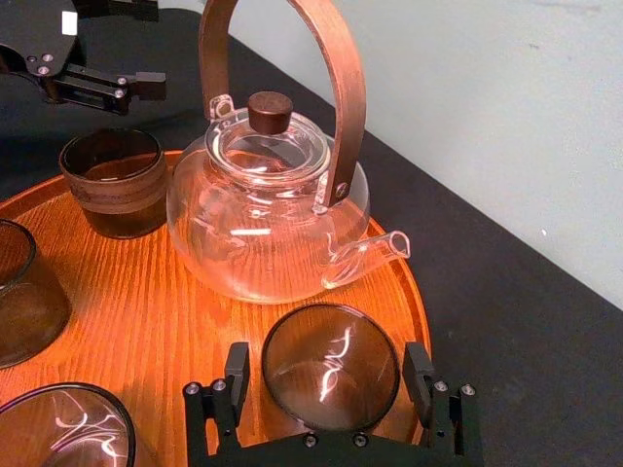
Is pixel (426, 268) in front of pixel (88, 197), as seen from the camera?
no
Tell me the distance from the viewpoint to pixel (445, 327). Measure in inches.
10.8
Measure how far pixel (426, 268) and pixel (88, 197) are from each other. Measure in inches.
10.2
Which is nearer in depth, pixel (330, 125) or pixel (605, 286)?
pixel (605, 286)
